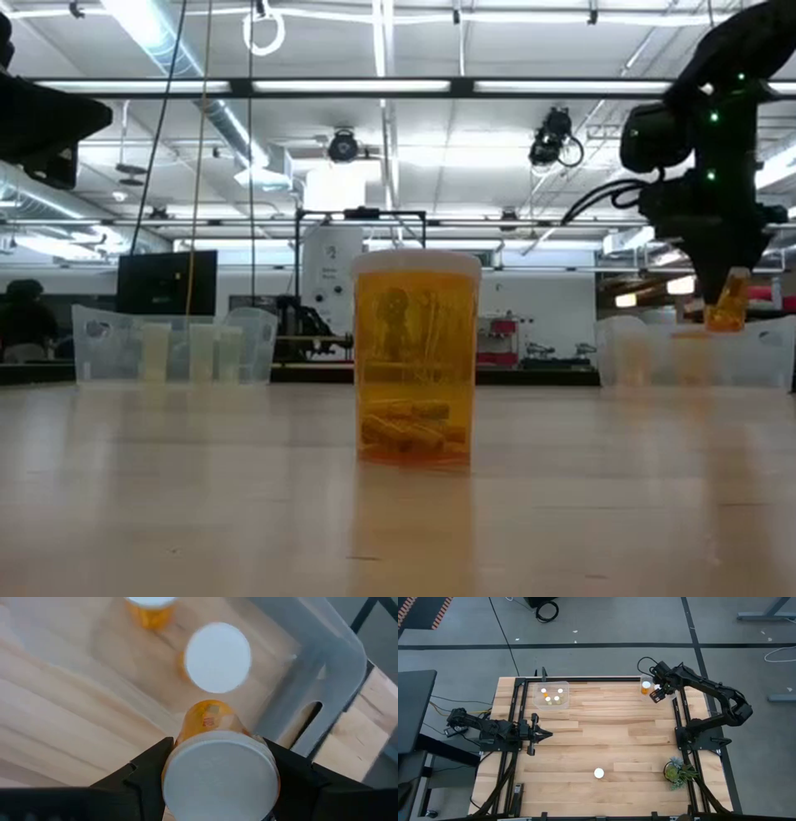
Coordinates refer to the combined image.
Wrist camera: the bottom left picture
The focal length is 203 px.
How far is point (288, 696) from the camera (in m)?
0.224
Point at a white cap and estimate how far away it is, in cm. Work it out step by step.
Position in the image: (219, 777)
Endpoints: (163, 775), (278, 775)
Span in pixels = 278 - 163 = 115 px
Real span ≈ 4.1 cm
Depth = focal length * real span / span in pixels = 203 * 4.1 / 115 = 7.2 cm
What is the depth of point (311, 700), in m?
0.220
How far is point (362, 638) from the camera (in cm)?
118.0
